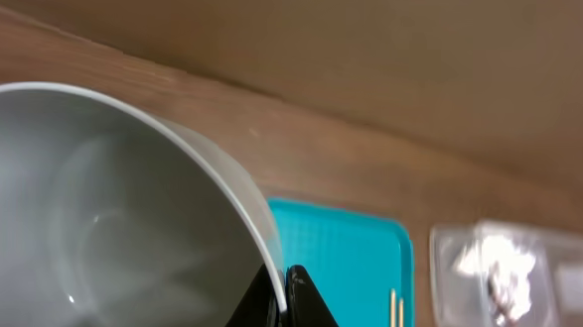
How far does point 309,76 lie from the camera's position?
51.4 centimetres

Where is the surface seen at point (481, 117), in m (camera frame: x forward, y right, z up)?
(0.574, 0.333, 0.081)

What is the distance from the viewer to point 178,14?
16.34 inches

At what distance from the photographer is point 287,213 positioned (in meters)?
0.526

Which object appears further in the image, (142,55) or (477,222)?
(477,222)

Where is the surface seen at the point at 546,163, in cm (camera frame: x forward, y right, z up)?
(71.7, 56.0, -0.1)

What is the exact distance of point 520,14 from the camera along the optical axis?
35.9 centimetres

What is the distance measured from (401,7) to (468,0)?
0.068 meters

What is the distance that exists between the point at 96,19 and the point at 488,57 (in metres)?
0.535

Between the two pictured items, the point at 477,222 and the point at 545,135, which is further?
the point at 477,222

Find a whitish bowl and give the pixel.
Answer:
(113, 214)

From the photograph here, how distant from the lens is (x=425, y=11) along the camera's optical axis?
0.367m

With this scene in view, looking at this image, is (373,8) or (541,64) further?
(541,64)

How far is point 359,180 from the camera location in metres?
0.602

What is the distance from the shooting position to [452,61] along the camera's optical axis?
44.4 centimetres

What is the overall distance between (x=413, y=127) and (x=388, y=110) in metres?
0.081

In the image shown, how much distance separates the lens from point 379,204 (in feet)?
1.979

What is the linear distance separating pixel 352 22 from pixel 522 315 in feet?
2.179
